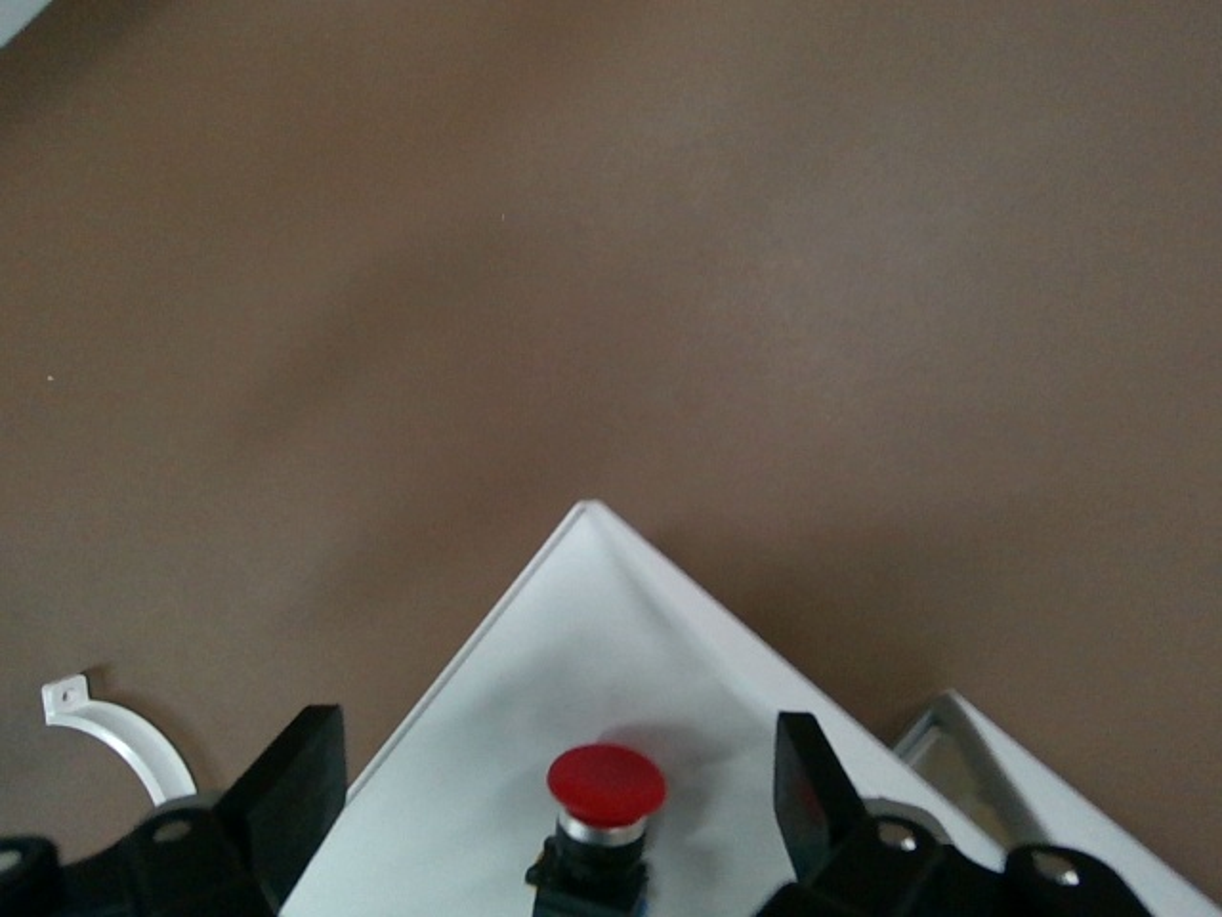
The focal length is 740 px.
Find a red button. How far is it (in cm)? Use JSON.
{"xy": [604, 784], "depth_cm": 23.9}
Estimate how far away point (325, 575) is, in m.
0.45
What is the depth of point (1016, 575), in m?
0.36
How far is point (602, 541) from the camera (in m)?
0.25
